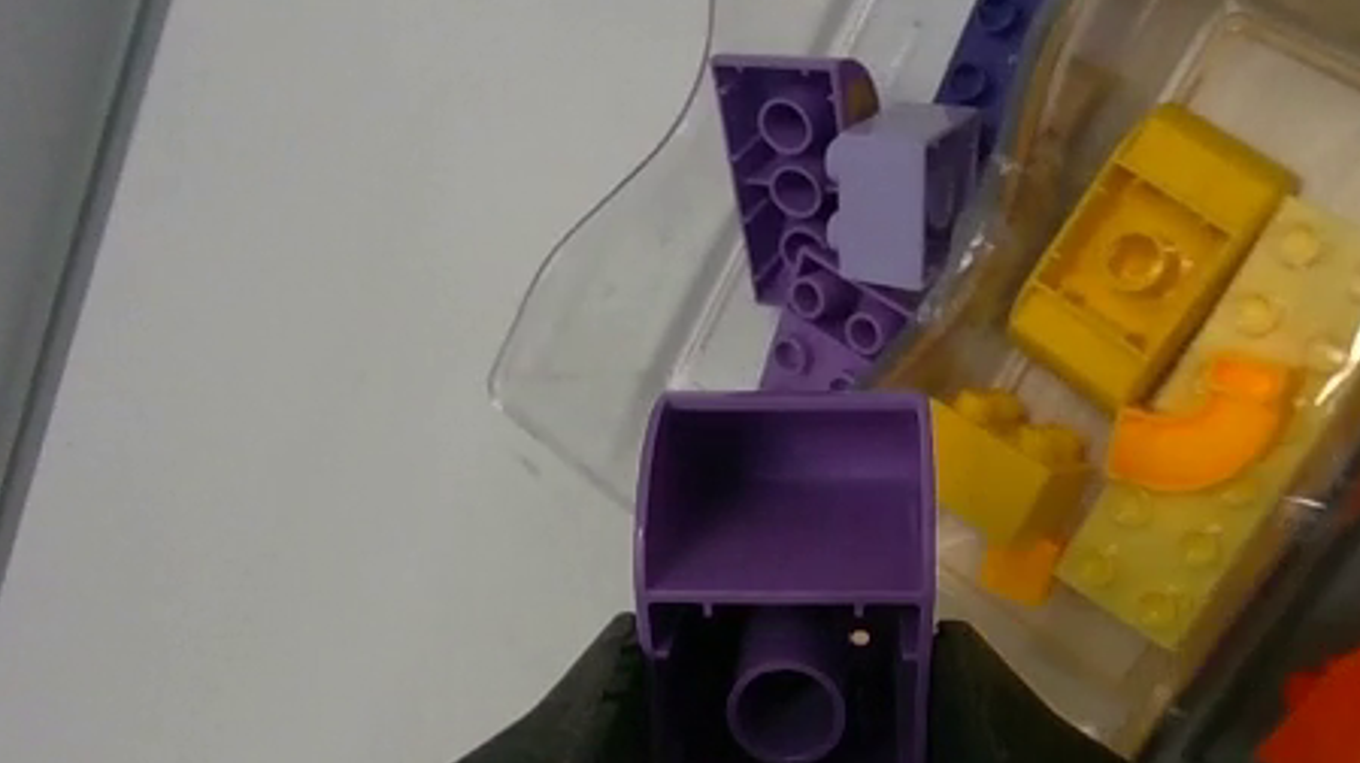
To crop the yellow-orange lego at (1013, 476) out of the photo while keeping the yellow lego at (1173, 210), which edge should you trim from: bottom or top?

bottom

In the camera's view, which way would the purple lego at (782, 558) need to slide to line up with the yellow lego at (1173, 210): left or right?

right

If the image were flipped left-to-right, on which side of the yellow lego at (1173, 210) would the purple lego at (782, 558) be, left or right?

right

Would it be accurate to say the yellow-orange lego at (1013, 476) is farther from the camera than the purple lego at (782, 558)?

yes

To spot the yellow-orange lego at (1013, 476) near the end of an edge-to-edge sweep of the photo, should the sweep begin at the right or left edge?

left

